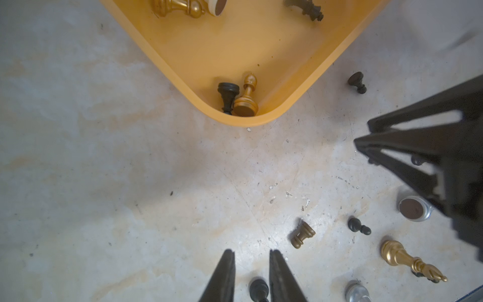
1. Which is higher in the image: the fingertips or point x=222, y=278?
The fingertips
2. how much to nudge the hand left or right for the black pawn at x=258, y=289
Right by 14mm
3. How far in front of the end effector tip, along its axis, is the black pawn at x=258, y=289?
Approximately 37mm
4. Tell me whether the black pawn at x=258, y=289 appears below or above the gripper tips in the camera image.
Below
